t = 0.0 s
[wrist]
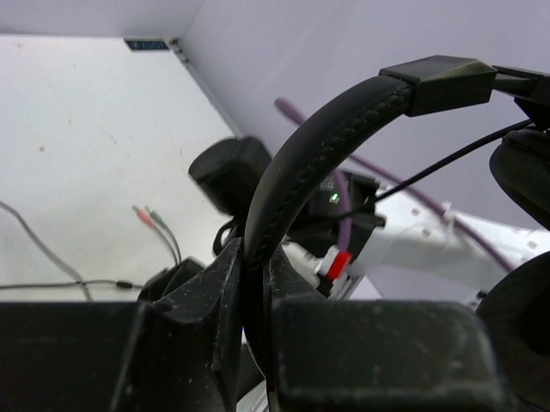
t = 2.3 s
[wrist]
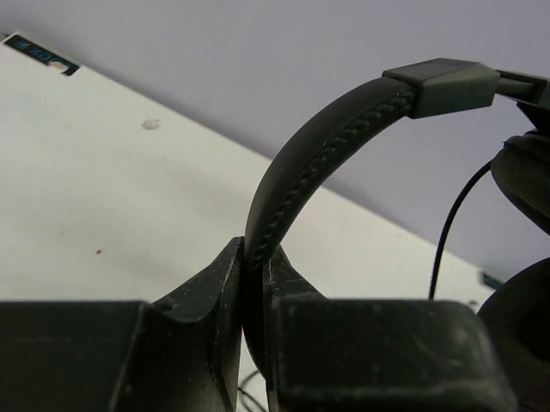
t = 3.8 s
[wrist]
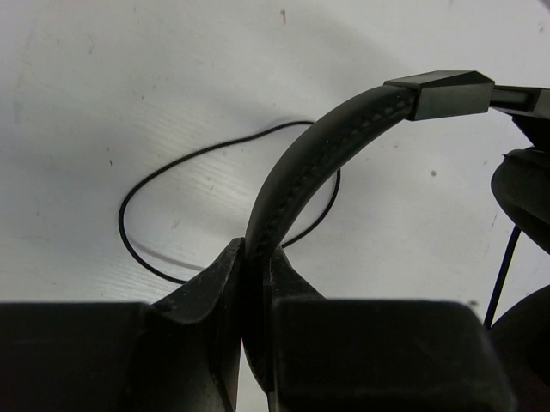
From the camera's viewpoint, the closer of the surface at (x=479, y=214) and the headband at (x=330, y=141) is the headband at (x=330, y=141).
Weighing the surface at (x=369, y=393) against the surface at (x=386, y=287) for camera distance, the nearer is the surface at (x=369, y=393).
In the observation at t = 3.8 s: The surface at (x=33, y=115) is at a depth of 21 cm.
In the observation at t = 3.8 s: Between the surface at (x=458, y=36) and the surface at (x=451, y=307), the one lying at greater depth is the surface at (x=458, y=36).
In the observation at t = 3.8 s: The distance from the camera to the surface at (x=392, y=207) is 33 cm.
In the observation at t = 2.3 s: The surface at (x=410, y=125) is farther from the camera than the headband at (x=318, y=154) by 40 cm.
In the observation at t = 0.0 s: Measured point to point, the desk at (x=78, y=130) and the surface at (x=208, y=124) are 27 cm apart.
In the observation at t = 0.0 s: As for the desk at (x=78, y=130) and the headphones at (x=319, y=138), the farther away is the desk.
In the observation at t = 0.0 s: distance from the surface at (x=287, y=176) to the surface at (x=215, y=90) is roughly 81 cm
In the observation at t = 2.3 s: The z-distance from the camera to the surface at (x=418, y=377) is 3 cm.
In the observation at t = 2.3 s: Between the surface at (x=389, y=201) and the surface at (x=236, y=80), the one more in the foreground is the surface at (x=236, y=80).
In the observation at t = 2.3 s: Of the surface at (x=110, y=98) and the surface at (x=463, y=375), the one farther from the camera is the surface at (x=110, y=98).
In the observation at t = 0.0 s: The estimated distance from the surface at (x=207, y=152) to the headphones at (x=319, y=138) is 23 cm.
